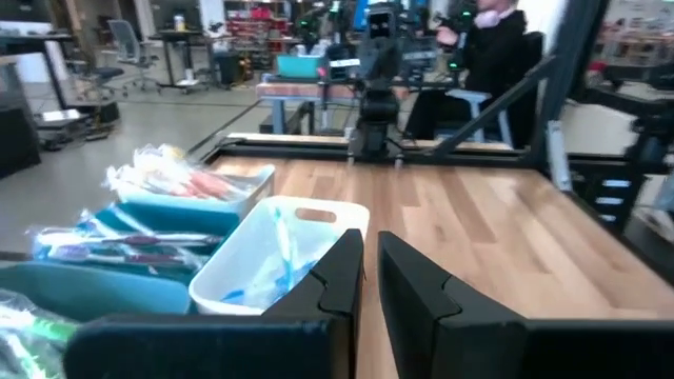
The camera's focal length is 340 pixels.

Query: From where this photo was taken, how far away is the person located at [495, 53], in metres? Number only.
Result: 1.80
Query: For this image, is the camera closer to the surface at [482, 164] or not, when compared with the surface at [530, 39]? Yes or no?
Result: yes
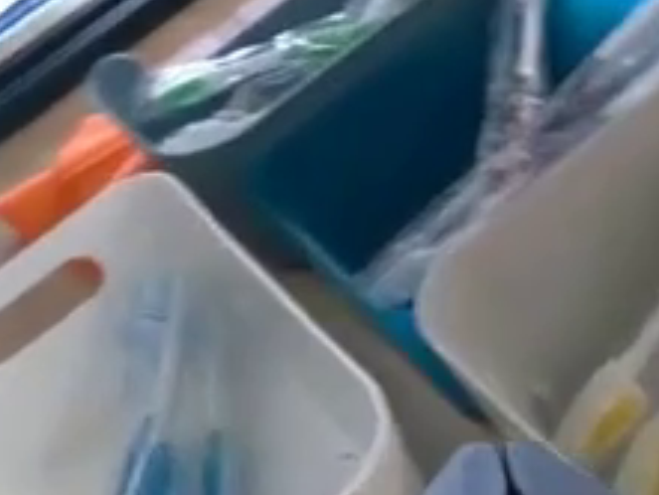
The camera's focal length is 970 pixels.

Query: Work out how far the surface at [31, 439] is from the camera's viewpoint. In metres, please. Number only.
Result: 0.38
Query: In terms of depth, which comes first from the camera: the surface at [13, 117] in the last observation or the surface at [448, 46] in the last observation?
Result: surface at [448, 46] in the last observation
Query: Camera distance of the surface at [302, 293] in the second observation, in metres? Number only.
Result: 0.41
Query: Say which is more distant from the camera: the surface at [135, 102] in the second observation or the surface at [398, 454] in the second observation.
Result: surface at [135, 102] in the second observation
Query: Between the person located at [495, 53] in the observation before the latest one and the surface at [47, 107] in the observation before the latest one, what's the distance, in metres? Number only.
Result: 4.40
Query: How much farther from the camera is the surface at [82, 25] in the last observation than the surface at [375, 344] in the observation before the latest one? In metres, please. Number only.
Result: 0.38
